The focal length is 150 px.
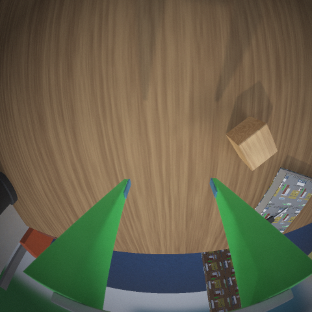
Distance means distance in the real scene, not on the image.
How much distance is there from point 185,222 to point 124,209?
0.099m

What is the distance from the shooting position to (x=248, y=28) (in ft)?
0.317

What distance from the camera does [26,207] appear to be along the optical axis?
266 mm

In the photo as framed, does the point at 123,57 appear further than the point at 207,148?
No

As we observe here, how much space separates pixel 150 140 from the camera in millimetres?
165

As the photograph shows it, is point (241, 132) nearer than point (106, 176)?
Yes

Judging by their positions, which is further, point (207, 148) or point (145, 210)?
point (145, 210)

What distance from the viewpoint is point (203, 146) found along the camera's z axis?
16.3 cm

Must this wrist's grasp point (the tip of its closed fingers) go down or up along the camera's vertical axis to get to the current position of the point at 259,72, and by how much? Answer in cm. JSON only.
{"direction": "up", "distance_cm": 11.6}

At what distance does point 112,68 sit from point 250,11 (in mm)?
174

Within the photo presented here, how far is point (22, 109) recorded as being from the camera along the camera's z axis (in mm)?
160

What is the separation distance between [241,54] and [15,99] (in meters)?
0.322

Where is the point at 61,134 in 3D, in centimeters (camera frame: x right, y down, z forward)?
(-12.7, -2.9, 17.2)

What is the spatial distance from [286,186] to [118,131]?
0.248 meters

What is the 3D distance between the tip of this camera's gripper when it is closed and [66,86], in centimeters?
16.4

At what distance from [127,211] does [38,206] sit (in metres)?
0.228

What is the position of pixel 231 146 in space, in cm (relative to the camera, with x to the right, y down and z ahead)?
(8.8, -1.1, 15.9)

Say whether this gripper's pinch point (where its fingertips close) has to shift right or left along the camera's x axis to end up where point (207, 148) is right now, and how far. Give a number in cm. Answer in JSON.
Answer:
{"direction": "right", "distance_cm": 4.7}

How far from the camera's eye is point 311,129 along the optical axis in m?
0.131

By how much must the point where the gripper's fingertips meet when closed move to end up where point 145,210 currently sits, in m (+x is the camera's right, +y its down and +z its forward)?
(-0.029, 0.060, 0.091)

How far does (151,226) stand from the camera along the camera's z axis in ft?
0.749

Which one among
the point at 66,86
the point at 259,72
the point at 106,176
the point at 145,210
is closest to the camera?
the point at 259,72

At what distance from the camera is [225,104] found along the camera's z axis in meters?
0.140

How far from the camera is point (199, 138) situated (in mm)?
159

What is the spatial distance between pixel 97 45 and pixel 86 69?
3.0cm

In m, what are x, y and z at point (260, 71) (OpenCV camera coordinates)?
(0.113, -0.096, 0.117)

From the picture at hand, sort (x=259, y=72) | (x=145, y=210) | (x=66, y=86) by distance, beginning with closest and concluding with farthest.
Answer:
(x=259, y=72), (x=66, y=86), (x=145, y=210)
